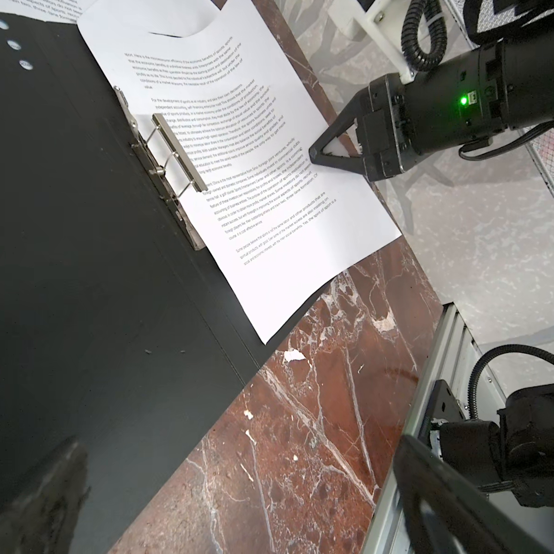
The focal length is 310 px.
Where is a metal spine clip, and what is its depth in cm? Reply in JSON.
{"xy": [156, 170], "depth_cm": 25.6}
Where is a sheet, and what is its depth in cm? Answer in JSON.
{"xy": [288, 220], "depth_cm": 34.9}
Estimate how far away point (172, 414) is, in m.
0.200
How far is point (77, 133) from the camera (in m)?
0.226
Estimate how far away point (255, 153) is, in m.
0.355
